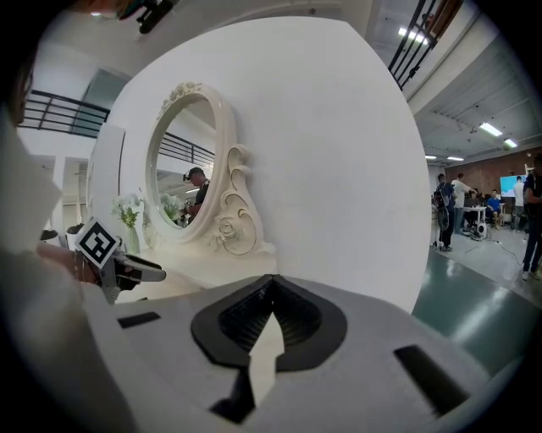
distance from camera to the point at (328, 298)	6.5 centimetres
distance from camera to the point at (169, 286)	33.7 centimetres
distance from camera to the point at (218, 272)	28.5 centimetres
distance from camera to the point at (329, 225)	34.2 centimetres
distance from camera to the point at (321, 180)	34.1 centimetres
